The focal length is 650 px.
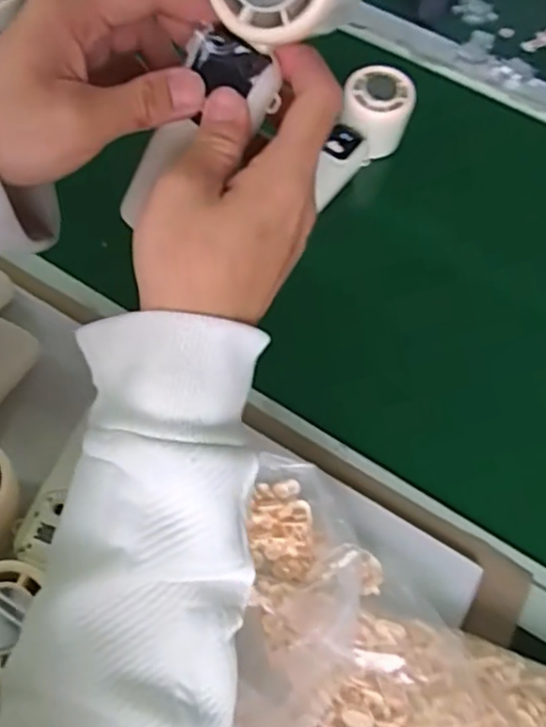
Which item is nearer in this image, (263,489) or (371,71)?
(263,489)

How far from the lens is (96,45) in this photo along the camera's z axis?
0.898 ft

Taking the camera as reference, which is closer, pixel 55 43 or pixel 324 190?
pixel 55 43

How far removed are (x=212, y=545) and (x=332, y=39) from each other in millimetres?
579

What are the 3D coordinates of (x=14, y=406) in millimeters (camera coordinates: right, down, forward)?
(-168, 28, 409)

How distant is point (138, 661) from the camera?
0.25 metres

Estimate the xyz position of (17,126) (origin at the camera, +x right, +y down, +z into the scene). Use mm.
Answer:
(-105, -97, 257)

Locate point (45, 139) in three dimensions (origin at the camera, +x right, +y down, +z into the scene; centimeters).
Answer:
(-9.4, -9.2, 26.0)

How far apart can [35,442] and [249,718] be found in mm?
203

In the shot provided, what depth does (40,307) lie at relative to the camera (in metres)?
0.45

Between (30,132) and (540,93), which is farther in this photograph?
(540,93)

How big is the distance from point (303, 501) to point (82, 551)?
0.17 m

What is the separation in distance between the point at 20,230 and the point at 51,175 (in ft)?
0.12

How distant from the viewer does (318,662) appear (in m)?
0.35

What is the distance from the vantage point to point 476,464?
54.5cm

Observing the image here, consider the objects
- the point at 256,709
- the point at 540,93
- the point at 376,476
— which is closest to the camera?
the point at 256,709

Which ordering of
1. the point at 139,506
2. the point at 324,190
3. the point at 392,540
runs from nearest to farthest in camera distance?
the point at 139,506 < the point at 392,540 < the point at 324,190

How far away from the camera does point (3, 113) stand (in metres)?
0.26

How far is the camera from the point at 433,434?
55.0 cm

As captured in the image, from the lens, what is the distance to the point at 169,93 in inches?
10.97

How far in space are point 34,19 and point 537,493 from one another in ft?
1.50

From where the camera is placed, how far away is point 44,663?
0.25 m

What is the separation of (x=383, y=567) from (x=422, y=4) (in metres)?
0.55
